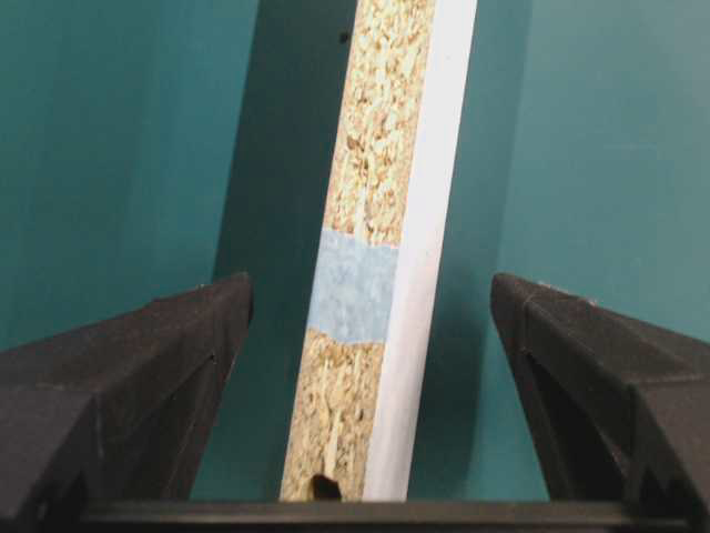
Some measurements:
Can the camera see the board right now?
=> yes
From the camera, how far is the spot at (581, 84) in millimeters?
=> 175 mm
